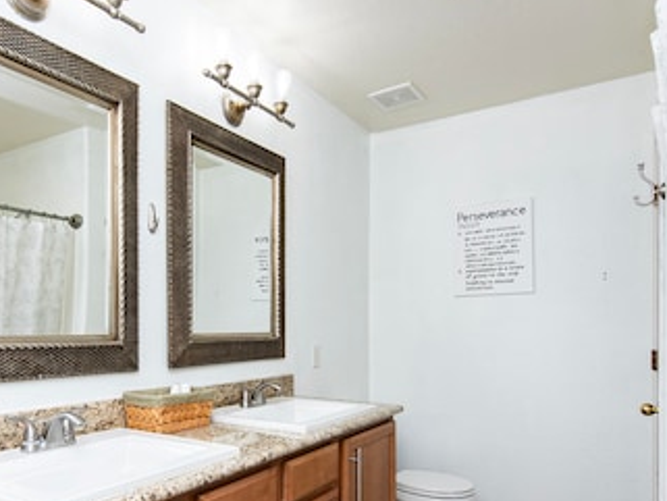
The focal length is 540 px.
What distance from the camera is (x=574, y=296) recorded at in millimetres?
3059

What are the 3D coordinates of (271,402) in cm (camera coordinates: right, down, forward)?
(-27, 65, 223)

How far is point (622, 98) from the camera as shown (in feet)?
10.2

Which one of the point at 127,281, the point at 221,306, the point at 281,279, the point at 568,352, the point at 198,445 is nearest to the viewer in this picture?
the point at 198,445

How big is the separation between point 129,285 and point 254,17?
4.08 ft

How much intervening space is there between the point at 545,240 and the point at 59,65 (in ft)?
8.29

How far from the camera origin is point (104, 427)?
1.48m

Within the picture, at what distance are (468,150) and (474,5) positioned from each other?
1100 mm

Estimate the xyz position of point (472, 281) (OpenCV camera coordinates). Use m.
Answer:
(0.73, 0.20, 3.24)

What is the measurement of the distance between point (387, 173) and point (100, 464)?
2638mm

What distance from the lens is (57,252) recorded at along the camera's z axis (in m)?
1.47

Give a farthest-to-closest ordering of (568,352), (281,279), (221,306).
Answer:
(568,352), (281,279), (221,306)

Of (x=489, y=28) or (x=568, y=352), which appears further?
(x=568, y=352)

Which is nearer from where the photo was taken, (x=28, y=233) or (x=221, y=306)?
(x=28, y=233)

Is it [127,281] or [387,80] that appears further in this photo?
[387,80]

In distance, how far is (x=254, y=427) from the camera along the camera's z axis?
1.67 metres

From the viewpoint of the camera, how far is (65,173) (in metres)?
1.52

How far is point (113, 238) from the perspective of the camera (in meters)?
1.60

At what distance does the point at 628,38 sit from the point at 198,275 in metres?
2.05

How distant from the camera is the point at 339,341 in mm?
3023

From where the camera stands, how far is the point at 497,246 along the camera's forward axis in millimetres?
3226

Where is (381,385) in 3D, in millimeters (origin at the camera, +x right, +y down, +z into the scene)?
(271, 845, 3380)

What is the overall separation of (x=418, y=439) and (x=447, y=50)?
2046 mm
